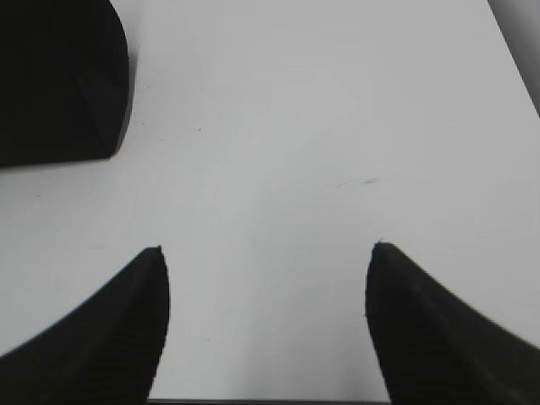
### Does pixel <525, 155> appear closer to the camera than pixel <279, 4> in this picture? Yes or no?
yes

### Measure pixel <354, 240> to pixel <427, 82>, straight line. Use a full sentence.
The distance of pixel <354, 240> from pixel <427, 82> is about 0.191 m.

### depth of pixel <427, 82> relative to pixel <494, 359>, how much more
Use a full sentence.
Relative to the camera, pixel <427, 82> is deeper than pixel <494, 359> by 0.364 m.

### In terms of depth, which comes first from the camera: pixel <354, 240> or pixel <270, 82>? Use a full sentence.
In this photo, of pixel <354, 240> and pixel <270, 82>, the one closer to the camera is pixel <354, 240>.

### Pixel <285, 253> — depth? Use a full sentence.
Measured from the camera, pixel <285, 253> is 0.349 m away.

